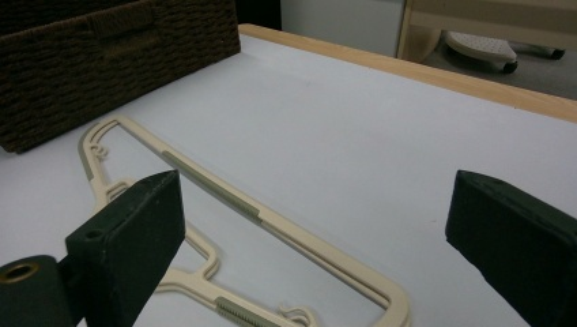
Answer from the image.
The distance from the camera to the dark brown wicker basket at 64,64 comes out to 36 cm.
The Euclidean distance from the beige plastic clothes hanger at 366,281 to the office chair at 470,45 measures 180 cm.
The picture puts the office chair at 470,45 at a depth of 158 cm.
